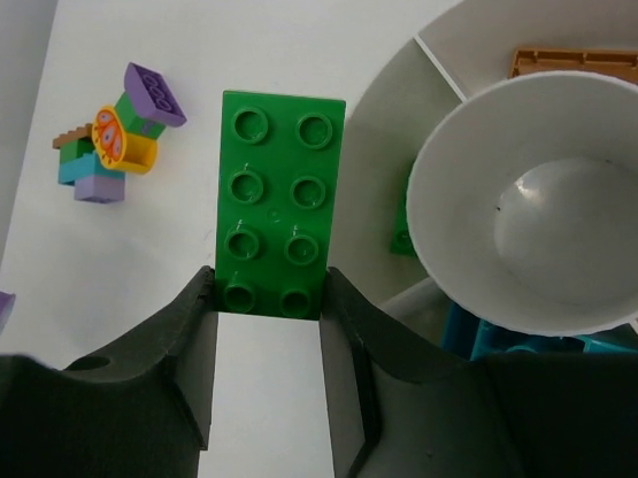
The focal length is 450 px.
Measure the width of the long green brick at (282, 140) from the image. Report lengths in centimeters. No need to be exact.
It's about 3 centimeters across.
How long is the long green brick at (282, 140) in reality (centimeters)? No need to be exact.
6 centimeters or so.
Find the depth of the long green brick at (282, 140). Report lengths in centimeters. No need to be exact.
Depth: 12 centimeters.
